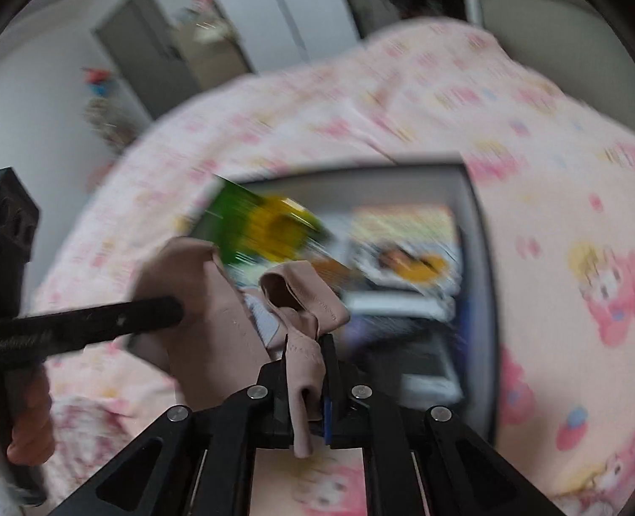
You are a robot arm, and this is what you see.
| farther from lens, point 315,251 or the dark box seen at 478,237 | Point 315,251 |
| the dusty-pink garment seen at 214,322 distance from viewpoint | 141 mm |
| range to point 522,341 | 157 mm |
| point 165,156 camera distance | 750 mm |
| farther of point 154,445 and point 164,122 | Point 164,122 |
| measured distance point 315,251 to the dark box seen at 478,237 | 161 mm |
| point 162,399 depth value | 239 mm |
